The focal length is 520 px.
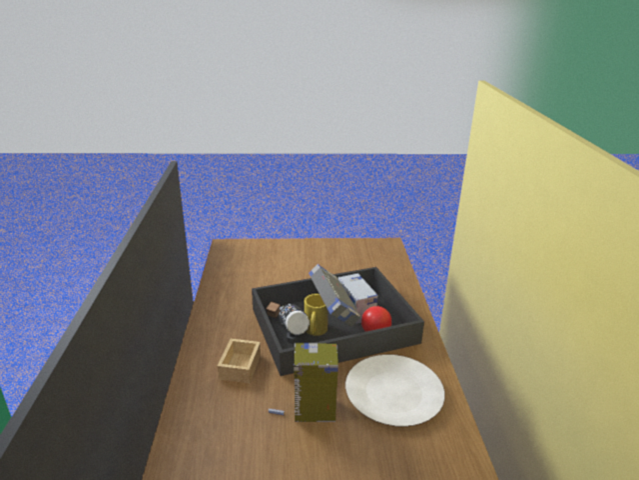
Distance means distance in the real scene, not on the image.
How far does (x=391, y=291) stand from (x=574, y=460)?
0.61 meters

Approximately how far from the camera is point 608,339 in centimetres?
101.4

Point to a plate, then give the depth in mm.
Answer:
[394, 390], 1243 mm

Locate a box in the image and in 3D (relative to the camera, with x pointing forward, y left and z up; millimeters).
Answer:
[316, 382], at (1103, 7, -304)

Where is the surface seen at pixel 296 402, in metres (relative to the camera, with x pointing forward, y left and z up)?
(1.129, 0.051, -0.355)

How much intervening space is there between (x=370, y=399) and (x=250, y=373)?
0.977 ft

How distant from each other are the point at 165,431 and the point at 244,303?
0.50 meters

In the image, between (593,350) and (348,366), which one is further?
(348,366)

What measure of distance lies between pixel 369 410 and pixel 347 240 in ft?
2.80

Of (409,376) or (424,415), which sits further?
(409,376)

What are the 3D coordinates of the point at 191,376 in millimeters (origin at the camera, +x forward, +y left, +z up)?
(1279, 318, -338)

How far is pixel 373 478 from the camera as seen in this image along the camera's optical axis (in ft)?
3.39

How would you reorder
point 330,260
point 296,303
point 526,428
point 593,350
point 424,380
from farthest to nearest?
point 330,260 → point 296,303 → point 526,428 → point 424,380 → point 593,350

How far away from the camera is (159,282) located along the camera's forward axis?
154.3cm

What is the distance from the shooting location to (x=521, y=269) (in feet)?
4.59

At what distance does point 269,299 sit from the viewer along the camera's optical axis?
1526 mm

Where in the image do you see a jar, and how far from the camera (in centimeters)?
(294, 319), 135.5 centimeters

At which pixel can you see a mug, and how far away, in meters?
(316,315), 1.394 meters

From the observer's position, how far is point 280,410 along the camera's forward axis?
117.5 centimetres

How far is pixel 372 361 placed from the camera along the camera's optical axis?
1.32m

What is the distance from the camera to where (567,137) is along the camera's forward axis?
1160mm
